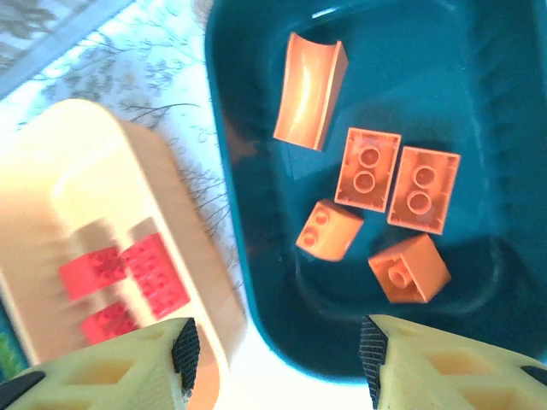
my fingertips and the orange brick at (371, 151), less than 300 mm apart? True or false?
=> true
